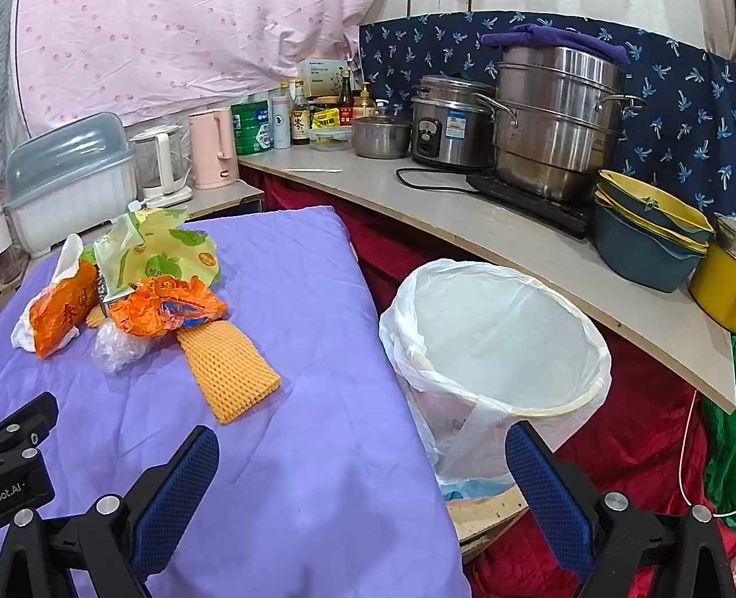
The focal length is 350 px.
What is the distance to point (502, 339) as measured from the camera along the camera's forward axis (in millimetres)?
495

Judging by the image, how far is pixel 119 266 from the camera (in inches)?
13.12

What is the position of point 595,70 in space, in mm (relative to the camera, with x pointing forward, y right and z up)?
(436, 402, 420)

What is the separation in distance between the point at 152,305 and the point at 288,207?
648mm

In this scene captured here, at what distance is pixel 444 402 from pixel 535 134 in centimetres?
53.5

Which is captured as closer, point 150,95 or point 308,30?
point 150,95

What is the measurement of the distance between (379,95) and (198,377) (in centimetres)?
135.7

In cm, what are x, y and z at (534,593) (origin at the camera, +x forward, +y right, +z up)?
(51.1, 37.5, -63.5)

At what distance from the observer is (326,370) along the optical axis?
0.344 meters

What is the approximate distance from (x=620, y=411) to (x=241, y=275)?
0.660m

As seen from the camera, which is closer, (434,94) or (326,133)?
(434,94)

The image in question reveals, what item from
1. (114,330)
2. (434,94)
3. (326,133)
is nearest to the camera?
(114,330)

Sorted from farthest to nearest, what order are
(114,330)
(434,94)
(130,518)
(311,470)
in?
1. (434,94)
2. (114,330)
3. (311,470)
4. (130,518)

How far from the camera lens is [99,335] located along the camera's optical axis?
0.923ft

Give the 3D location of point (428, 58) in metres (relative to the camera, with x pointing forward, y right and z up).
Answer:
(1.023, 0.210, 0.848)

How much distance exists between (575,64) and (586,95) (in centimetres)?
6.2

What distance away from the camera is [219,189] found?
3.093 ft

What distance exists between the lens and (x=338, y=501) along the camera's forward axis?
231 millimetres

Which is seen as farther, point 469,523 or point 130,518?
point 469,523

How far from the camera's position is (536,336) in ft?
1.494

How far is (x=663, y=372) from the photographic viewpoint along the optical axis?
0.400m

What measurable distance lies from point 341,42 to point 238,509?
59.90 inches

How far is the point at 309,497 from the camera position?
9.12 inches
